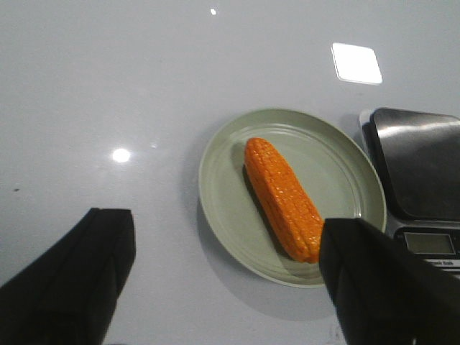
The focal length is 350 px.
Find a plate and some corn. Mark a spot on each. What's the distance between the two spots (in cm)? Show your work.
Plate: at (336, 174), depth: about 39.9 cm
Corn: at (296, 221), depth: about 31.8 cm
Offset across the image: about 7.1 cm
Depth offset = 39.9 - 31.8 = 8.1 cm
Straight-line distance = sqrt(offset across the image^2 + depth offset^2) = sqrt(7.1^2 + 8.1^2) = 10.8 cm
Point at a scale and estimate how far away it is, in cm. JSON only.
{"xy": [412, 146], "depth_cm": 40.5}
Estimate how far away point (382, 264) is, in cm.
8.6
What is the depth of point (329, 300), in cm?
33.5
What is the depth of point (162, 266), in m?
0.316
